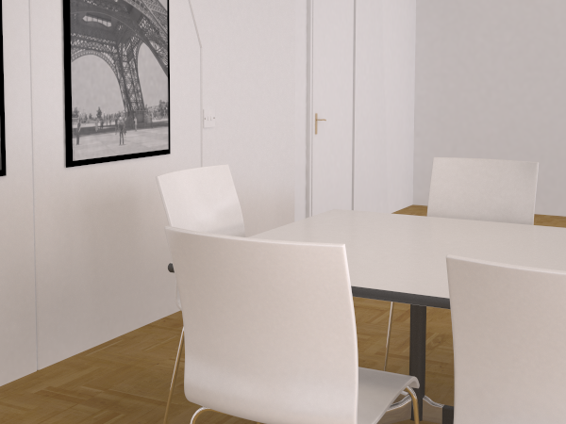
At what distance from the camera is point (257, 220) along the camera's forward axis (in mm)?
5368

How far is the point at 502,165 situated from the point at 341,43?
10.6ft

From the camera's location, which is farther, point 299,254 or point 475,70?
point 475,70

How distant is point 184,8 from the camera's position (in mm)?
4476

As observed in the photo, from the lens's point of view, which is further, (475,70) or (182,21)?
(475,70)

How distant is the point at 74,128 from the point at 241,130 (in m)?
1.49

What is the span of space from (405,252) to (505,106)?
562 centimetres

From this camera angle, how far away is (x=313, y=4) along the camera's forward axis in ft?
20.2

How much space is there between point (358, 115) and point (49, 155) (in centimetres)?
386

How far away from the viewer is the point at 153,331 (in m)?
4.32

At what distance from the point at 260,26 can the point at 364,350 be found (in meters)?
2.25

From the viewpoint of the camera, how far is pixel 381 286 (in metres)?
2.28

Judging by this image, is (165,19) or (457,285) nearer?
(457,285)

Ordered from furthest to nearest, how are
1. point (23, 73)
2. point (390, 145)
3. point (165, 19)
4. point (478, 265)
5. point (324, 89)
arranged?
1. point (390, 145)
2. point (324, 89)
3. point (165, 19)
4. point (23, 73)
5. point (478, 265)

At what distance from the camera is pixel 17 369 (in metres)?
3.65

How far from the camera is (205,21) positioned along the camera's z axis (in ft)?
15.3

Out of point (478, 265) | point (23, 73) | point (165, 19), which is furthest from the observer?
point (165, 19)

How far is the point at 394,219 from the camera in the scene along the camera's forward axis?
336cm

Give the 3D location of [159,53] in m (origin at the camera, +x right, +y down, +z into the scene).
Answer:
(-0.64, -0.82, 4.29)

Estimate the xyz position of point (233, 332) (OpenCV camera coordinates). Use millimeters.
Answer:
(-118, 287, 2040)

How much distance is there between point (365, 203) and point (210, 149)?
2.83 metres

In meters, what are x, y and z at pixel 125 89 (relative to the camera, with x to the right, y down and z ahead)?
(-0.77, -0.60, 4.08)

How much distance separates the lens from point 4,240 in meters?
3.51
